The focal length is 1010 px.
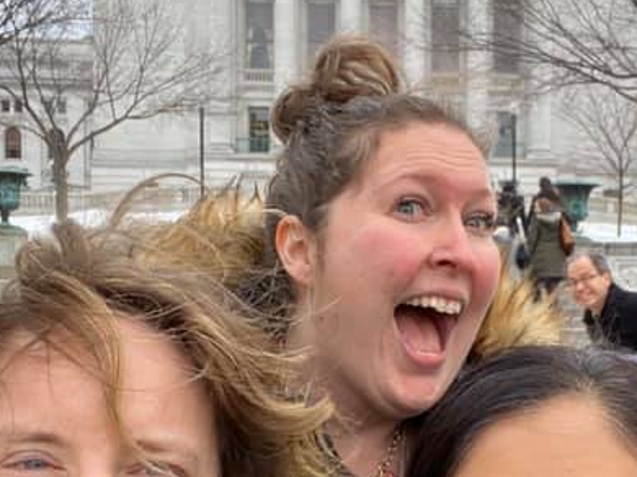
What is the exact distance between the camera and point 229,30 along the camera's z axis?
5889 cm

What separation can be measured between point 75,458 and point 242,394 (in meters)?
0.34

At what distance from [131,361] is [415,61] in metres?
47.8

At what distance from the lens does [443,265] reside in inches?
107

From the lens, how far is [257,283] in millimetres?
2808

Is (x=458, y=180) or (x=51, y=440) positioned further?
(x=458, y=180)

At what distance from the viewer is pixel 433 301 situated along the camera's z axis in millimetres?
2743

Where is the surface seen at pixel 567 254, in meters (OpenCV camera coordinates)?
(3.74, 0.22, 14.96)

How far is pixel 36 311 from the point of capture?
1.95 meters

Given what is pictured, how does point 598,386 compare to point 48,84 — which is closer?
point 598,386

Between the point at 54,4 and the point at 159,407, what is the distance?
2900 centimetres

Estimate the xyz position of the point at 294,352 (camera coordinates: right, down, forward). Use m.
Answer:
(-0.06, 0.28, 2.48)

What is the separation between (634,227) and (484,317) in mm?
34278

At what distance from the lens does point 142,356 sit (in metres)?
1.93

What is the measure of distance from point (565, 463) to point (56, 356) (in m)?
0.92

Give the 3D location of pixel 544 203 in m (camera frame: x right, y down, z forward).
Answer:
(3.41, -0.53, 15.12)

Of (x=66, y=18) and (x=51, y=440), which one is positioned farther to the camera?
(x=66, y=18)

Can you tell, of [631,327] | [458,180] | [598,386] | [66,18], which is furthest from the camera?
[66,18]

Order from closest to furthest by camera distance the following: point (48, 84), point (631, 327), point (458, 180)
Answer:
point (458, 180) < point (631, 327) < point (48, 84)

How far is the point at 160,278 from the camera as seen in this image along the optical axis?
82.1 inches

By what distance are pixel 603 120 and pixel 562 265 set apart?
3029 cm

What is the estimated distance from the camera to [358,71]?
3079mm

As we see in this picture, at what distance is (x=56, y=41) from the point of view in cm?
3560
